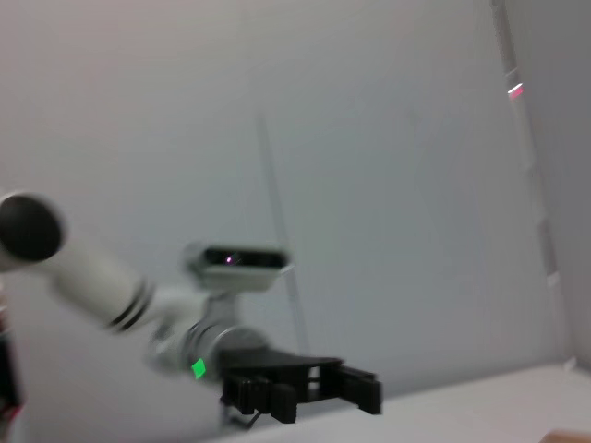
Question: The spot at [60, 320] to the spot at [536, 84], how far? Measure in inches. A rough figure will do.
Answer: I'd say 31 in.

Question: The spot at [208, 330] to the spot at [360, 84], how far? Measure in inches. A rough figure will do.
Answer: I'd say 20 in.

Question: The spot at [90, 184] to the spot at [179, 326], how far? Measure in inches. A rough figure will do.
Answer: I'd say 14 in.

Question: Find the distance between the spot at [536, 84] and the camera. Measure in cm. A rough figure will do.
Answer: Estimated at 86 cm.

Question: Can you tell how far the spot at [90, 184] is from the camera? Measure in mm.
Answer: Estimated at 789 mm.

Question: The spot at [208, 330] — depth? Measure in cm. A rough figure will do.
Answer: 51 cm.

